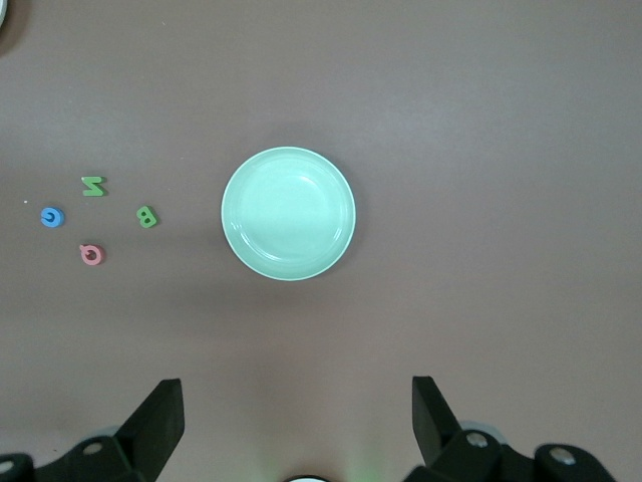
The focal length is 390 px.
Question: what's the real distance point (609,176) to point (24,348)
[centimetres]
Answer: 98.0

Question: Depth of point (319,399) from the viewer (centimetres)?
Answer: 65.2

Question: the depth at point (509,431) (centimetres)?
Answer: 64.7

Question: Which is nearer in depth, point (24,348) or point (257,31)?
Answer: point (257,31)

Question: If I drew a straight line from point (509,431) to point (257,31), how long would it be (centimetres)?
Answer: 74.7

Question: Has point (296,347) got more than 83 centimeters of space between it and the camera? Yes or no?
Answer: no

Question: Please report the distance between the lens and point (609,176). [centimetres]
Answer: 56.5

